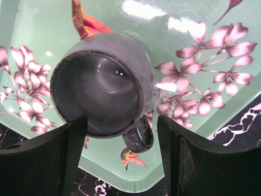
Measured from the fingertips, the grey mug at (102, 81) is 0.06 metres away.
